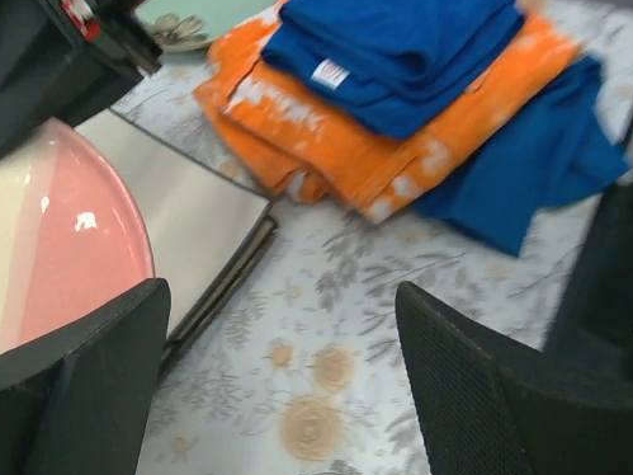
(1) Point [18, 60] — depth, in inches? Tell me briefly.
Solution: Roughly 8.3 inches.
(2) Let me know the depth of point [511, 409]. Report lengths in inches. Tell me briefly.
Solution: Estimated at 3.0 inches.
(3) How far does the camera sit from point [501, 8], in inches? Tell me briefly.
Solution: Its depth is about 15.3 inches.
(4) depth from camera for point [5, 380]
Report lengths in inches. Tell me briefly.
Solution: I'd say 2.9 inches.
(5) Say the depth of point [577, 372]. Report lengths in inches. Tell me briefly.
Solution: Roughly 3.4 inches.
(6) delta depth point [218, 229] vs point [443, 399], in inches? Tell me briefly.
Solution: It's 11.1 inches deeper.
